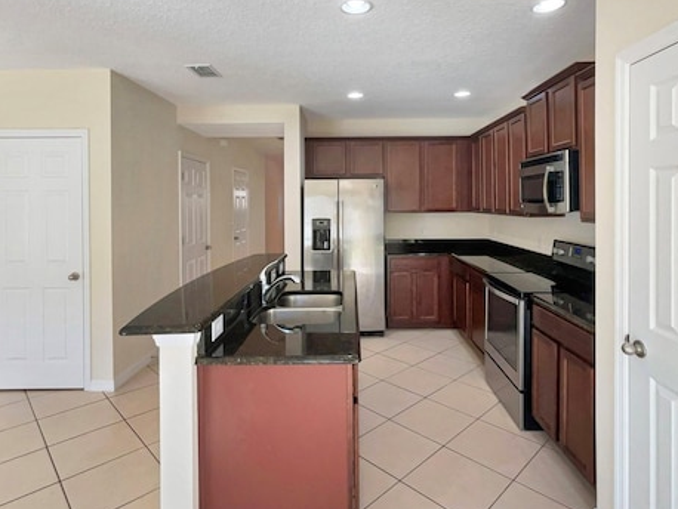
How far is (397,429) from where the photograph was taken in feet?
8.62

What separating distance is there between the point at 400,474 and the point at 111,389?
235 cm

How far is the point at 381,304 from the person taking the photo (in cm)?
453

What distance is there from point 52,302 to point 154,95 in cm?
199

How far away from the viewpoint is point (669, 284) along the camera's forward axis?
1.32 meters

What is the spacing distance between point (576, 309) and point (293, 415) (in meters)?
1.53

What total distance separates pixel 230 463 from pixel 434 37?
2.56 m

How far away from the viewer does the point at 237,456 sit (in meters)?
1.53

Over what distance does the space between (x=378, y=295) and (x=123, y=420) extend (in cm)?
260

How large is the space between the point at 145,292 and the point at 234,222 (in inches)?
112

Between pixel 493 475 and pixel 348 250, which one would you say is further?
pixel 348 250

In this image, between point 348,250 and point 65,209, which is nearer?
point 65,209

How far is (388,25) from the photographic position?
2.39 m

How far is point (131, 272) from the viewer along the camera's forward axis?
3540 mm

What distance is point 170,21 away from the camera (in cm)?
236

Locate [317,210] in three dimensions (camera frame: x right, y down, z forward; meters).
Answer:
(-0.22, -0.47, 4.42)

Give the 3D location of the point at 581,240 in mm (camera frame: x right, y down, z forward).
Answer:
(1911, -115, 3207)

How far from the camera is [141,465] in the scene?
2345 mm

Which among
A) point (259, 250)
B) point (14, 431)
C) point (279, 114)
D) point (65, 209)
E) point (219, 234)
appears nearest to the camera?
point (14, 431)

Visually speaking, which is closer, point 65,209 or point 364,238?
point 65,209

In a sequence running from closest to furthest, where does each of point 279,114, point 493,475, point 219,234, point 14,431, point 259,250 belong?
point 493,475
point 14,431
point 279,114
point 219,234
point 259,250

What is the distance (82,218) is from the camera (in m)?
3.26

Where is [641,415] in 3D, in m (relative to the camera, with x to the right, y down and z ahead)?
(1.10, 0.58, 1.49)
